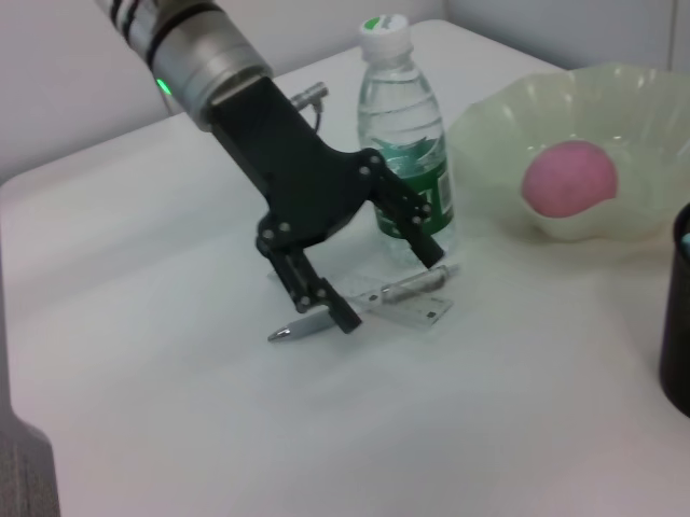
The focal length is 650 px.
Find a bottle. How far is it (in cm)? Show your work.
Pixel: (404, 139)
Edge pixels: (357, 134), (443, 126)
Span in pixels = √((443 - 357)² + (134 - 126)²) = 86 px
True span ≈ 6.0 cm
Depth = focal length × true span / span in pixels = 650 × 6.0 / 86 = 45.3 cm
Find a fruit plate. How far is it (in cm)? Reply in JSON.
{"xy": [647, 91], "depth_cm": 54.3}
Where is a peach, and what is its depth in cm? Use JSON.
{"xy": [569, 179], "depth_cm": 46.4}
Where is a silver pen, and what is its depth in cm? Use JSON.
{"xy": [297, 329], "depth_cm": 46.6}
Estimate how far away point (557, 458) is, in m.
0.355
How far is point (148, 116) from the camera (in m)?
0.835
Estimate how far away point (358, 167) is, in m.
0.363
